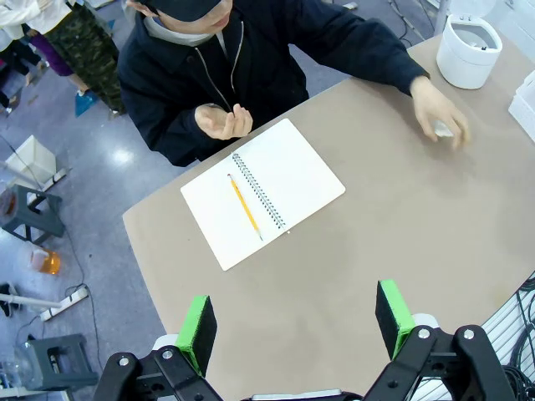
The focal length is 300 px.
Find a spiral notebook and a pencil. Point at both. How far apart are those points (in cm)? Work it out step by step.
Spiral notebook: at (285, 181), depth ~ 59.8 cm
Pencil: at (252, 219), depth ~ 58.7 cm
Offset across the image ~ 9.9 cm
Depth offset = 59.8 - 58.7 = 1.1 cm
Total distance = sqrt(offset across the image**2 + depth offset**2) = sqrt(9.9**2 + 1.1**2) = 10.0 cm
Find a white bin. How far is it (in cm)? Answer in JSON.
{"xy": [36, 156], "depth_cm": 172.8}
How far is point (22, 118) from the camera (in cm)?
235.8
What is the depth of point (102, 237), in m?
1.666
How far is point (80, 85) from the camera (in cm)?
190.4
